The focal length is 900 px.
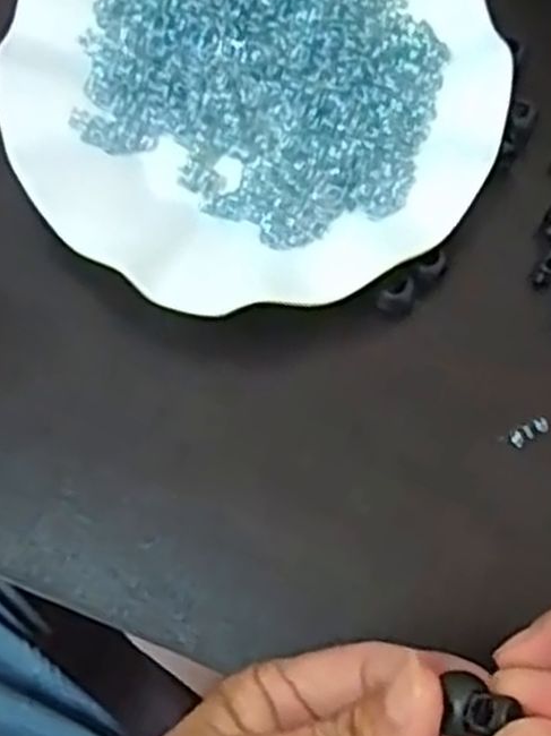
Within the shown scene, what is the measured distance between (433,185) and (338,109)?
4.8cm

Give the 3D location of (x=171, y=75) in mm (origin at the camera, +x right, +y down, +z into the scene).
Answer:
(-40, -111, 359)

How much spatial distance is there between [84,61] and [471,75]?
5.77 inches

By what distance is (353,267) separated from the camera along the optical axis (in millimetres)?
327

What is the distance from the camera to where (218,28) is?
0.36 m

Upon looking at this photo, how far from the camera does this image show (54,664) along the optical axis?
515mm

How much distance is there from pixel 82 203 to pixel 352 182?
0.10m

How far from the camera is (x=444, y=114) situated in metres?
0.35

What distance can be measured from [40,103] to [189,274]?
3.55 inches

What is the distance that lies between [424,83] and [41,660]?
37.3 centimetres

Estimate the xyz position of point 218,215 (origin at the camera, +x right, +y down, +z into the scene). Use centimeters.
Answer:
(-2.1, -5.6, 34.6)

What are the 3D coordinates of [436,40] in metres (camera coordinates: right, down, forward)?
(0.062, -0.124, 0.358)

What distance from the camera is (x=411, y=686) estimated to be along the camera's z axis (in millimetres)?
203

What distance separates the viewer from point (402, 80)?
354 mm

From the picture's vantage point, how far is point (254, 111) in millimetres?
356

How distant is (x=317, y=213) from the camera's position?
33.8 cm

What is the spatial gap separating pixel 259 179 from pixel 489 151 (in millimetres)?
85

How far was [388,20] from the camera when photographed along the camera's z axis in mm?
362
